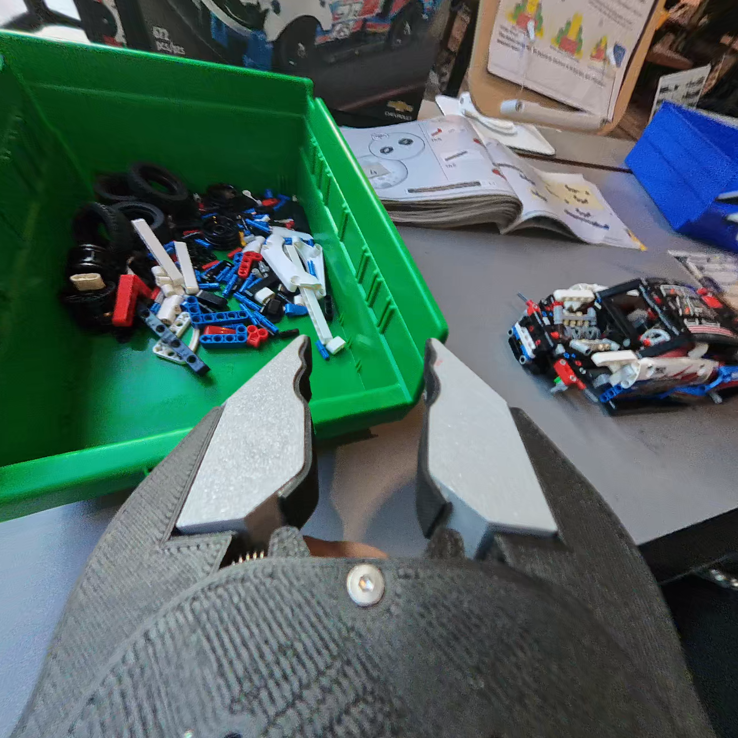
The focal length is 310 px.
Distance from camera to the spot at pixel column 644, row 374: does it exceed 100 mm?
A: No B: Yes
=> B: Yes
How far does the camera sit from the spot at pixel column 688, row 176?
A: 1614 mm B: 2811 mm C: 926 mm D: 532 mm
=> D: 532 mm
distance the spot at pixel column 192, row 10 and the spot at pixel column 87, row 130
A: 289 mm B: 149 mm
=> A: 289 mm
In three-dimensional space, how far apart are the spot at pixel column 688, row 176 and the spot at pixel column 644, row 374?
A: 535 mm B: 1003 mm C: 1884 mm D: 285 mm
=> A: 535 mm
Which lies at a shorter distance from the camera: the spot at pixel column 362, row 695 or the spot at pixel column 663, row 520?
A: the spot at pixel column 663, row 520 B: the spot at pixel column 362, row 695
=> B: the spot at pixel column 362, row 695
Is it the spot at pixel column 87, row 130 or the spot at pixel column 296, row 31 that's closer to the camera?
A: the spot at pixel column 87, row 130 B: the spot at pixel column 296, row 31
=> A: the spot at pixel column 87, row 130
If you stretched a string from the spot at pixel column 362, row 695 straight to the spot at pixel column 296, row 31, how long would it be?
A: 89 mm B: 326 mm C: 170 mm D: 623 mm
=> D: 623 mm
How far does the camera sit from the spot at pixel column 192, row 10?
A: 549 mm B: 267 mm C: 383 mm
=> C: 383 mm
